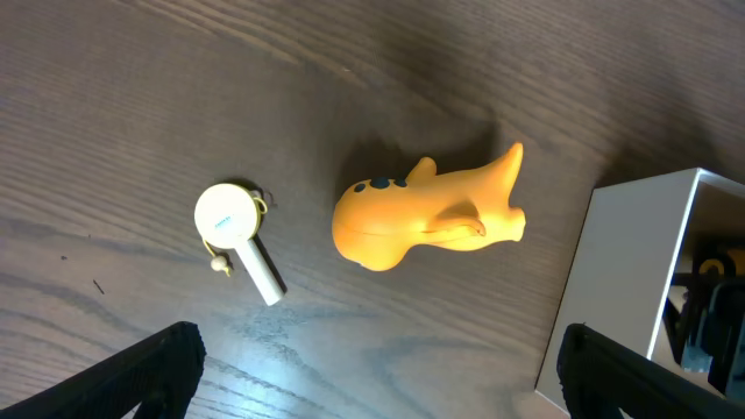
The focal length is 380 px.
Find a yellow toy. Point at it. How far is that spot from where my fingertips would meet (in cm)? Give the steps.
Where the fingertips would meet: pixel (371, 343), depth ≈ 9.5 cm
Yellow toy: pixel (446, 210), depth ≈ 25.8 cm
Forward = object depth − fingertip depth = 25.8 − 9.5 = 16.3 cm
Right of the fingertips ≈ 4.9 cm
Down from the fingertips ≈ -3.4 cm
Total distance = √(forward² + right² + down²) = √(16.3² + 4.9² + (-3.4)²) = 17.4 cm
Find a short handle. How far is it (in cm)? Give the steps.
Pixel: (247, 249)
Edges: (242, 242), (276, 300)
Size in the image = √((276 − 242)² + (300 − 242)²) = 67 px
Actual size ≈ 5.2 cm
Depth = focal length × actual size / size in the image = 380 × 5.2 / 67 = 29.5 cm
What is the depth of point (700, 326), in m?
0.236
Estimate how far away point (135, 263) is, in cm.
29.4
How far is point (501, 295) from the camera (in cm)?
32.4
